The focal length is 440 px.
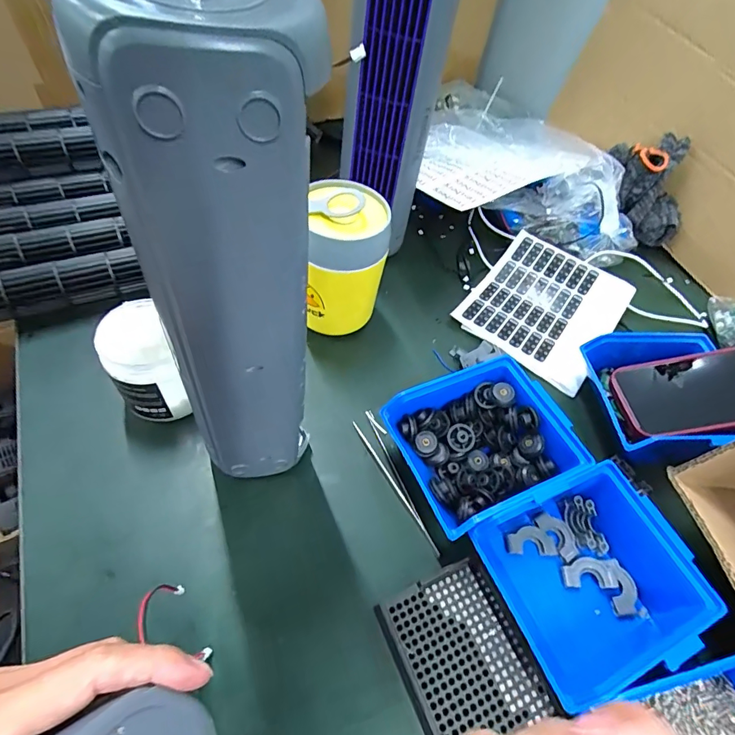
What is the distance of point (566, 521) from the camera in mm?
368

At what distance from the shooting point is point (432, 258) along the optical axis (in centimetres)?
57.0

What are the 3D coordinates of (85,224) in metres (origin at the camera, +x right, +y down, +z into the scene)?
(-0.308, -0.156, 0.480)

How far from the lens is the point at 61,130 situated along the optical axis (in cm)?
49.4

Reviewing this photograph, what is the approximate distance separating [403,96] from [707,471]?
1.312 ft

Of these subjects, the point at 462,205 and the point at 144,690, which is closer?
the point at 144,690

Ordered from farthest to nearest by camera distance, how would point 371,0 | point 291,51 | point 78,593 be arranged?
point 371,0
point 78,593
point 291,51

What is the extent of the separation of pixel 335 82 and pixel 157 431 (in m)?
0.574

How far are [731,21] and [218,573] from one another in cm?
87.1

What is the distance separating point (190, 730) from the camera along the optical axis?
0.661ft

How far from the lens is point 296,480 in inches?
14.96

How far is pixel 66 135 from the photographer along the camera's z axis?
1.627ft

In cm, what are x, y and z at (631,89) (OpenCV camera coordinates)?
(39.7, -41.7, 65.6)

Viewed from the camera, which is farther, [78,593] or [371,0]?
[371,0]

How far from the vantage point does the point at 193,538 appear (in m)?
0.334

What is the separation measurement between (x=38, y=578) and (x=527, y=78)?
3.462ft

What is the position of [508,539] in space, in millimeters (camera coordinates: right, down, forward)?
(114, 138, 352)

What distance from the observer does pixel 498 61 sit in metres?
0.842

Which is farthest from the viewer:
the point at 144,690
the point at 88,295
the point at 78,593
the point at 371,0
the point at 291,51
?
the point at 88,295

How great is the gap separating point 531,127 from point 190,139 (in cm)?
78.4

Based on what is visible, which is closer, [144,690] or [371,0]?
[144,690]

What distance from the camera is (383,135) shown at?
0.438 m

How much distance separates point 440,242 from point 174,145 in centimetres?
48.2
